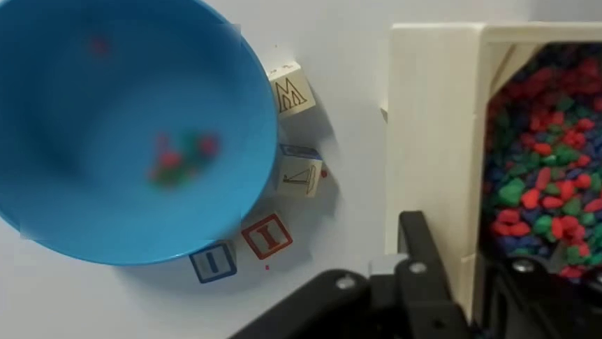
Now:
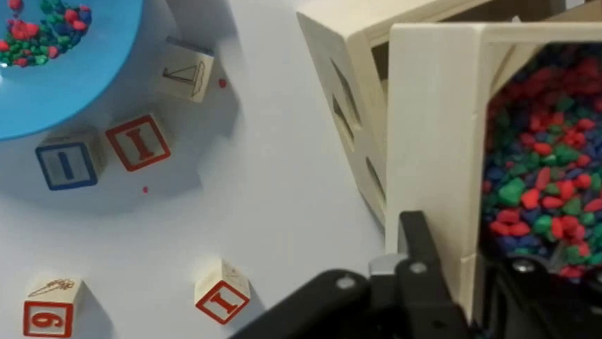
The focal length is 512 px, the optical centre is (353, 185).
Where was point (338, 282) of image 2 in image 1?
on the gripper
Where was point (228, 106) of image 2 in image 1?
[329, 191]
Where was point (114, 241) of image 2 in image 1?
[245, 314]
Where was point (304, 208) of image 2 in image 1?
hidden
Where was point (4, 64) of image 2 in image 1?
[156, 189]
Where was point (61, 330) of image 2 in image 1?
out of view
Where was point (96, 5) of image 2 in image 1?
[223, 132]
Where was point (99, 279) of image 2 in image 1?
out of view
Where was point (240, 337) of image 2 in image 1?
on the gripper
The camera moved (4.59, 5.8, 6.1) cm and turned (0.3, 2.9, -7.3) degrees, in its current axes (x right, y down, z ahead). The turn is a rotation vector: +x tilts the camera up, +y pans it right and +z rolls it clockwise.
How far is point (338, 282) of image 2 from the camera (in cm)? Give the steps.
In image 1: it moves with the camera, so can't triangulate
Depth: about 11.9 cm
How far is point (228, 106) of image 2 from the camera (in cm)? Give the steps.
In image 1: (329, 191)
Lens distortion: small
Corrected for the turn = (329, 191) rotated by (-0.3, -2.9, 7.3) degrees = (302, 189)
Parallax in y = 189 - 106 = 83 px
Pixels from centre = 189 - 185 = 4 px
Depth = (focal length * move down - pixels from centre * move ahead) / parallax = (512 * 5.8 - 4 * 6.1) / 83 = (2969.6 - 24.4) / 83 = 2945.2 / 83 = 35.5 cm
